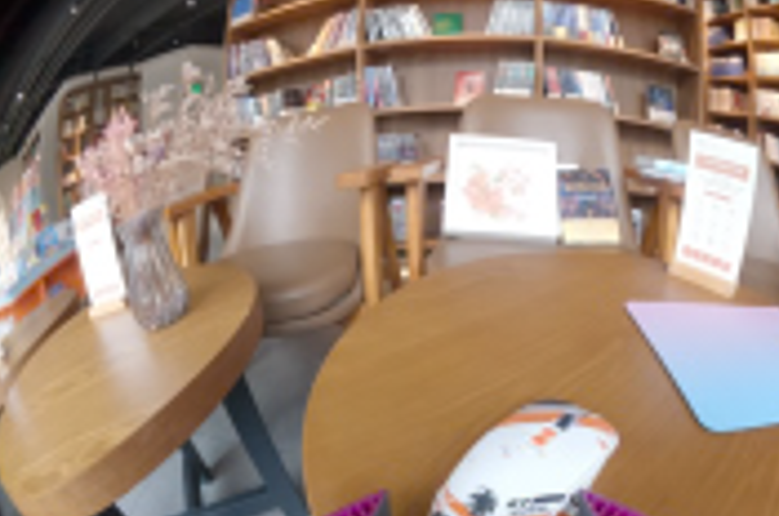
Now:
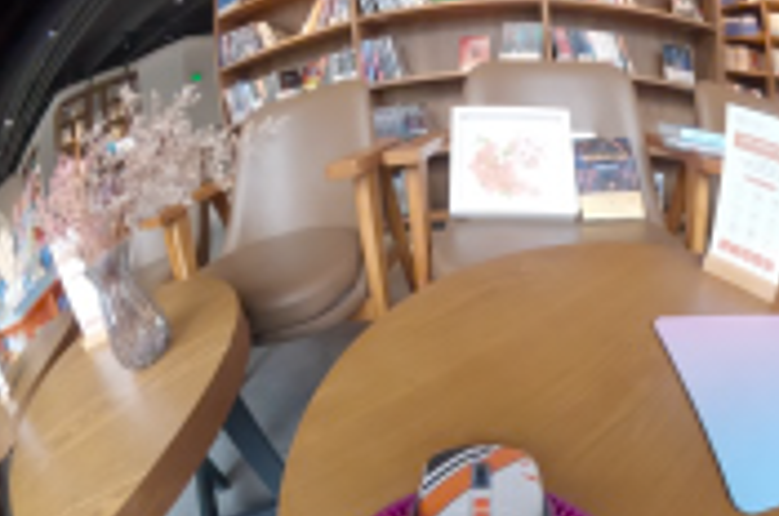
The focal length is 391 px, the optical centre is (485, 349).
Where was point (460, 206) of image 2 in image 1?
[453, 225]
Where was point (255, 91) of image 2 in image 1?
[259, 107]
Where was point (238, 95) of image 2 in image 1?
[242, 109]
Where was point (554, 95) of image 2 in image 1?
[543, 129]
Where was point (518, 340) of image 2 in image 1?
[511, 311]
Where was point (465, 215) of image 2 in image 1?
[456, 233]
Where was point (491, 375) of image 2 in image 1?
[489, 333]
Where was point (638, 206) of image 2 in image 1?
[615, 233]
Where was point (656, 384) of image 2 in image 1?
[627, 344]
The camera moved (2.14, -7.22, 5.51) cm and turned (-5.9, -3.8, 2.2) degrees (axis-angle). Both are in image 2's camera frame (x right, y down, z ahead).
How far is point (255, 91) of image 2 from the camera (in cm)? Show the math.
Match in image 1: (259, 107)
Lens distortion: too large to triangulate
Depth ≈ 139.8 cm
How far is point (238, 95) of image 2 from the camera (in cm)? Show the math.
Match in image 1: (242, 109)
Lens distortion: too large to triangulate
Depth ≈ 138.4 cm
